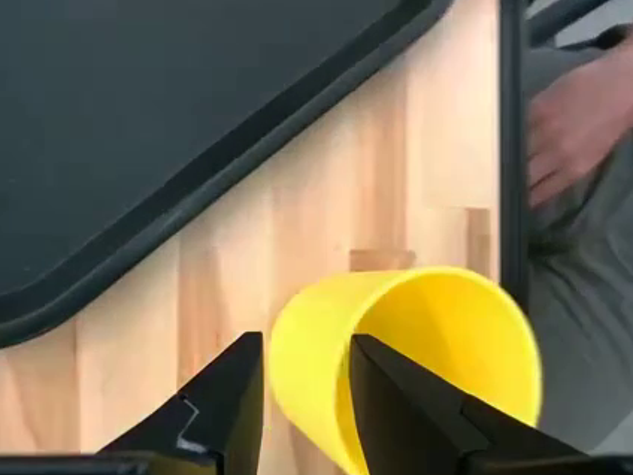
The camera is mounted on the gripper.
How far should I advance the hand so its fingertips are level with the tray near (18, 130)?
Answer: Approximately 0.141 m.
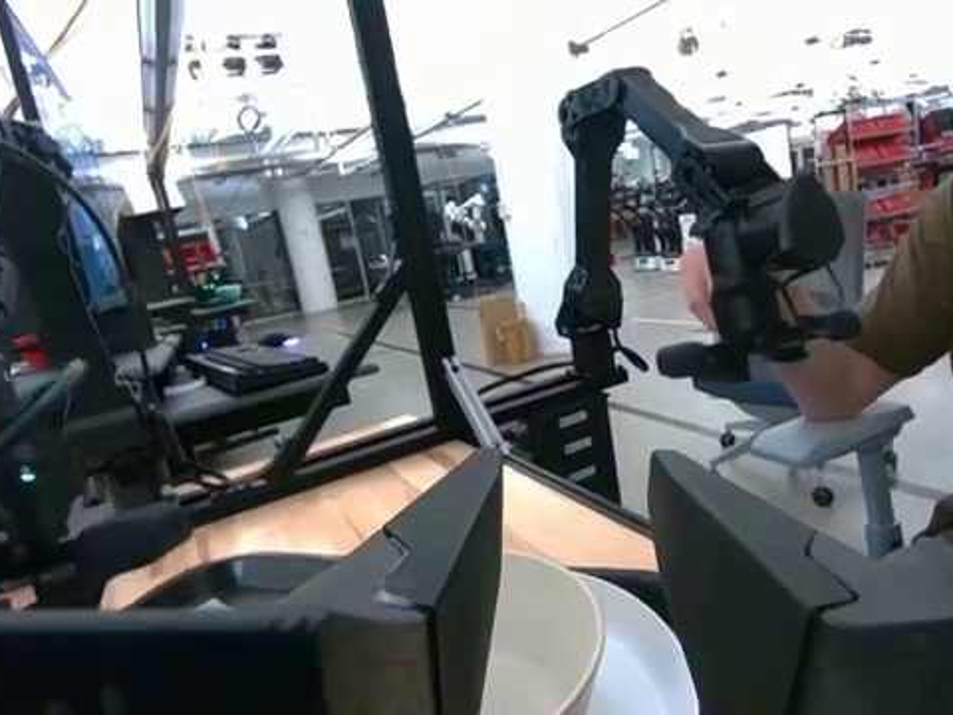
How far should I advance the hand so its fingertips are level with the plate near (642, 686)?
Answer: Approximately 0.171 m.
